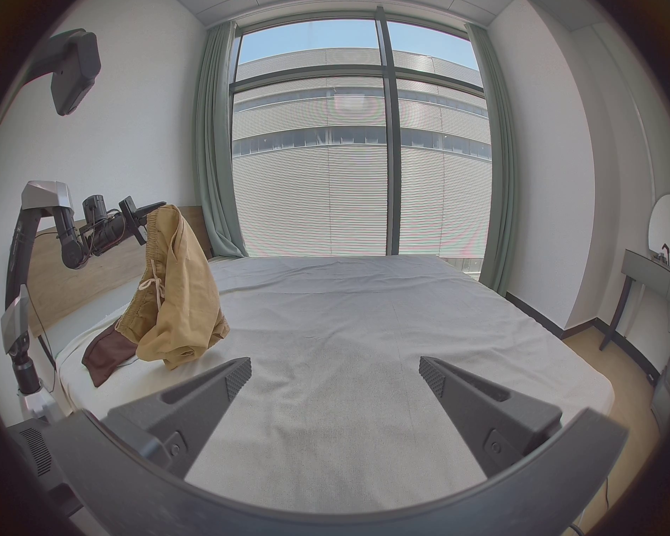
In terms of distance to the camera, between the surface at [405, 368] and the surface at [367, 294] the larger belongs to the surface at [367, 294].
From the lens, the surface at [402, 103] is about 114 cm away.
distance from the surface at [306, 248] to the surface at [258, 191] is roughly 65 cm
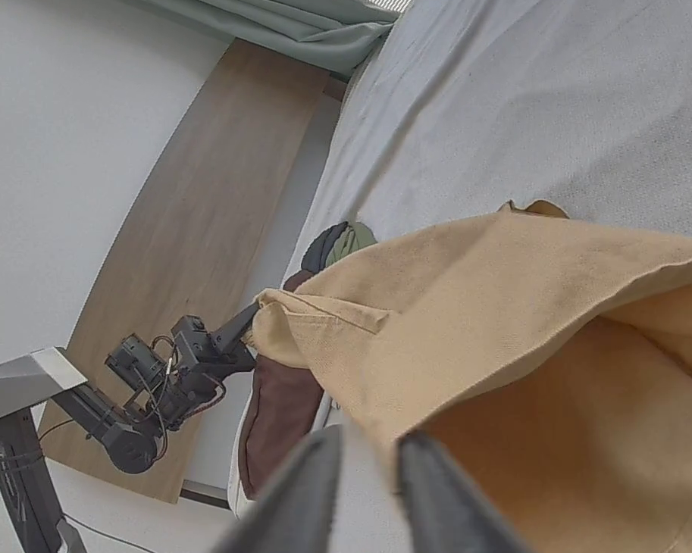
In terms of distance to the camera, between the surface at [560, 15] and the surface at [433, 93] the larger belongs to the surface at [433, 93].
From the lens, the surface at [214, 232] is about 111 cm away.
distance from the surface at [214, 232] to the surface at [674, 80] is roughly 110 cm
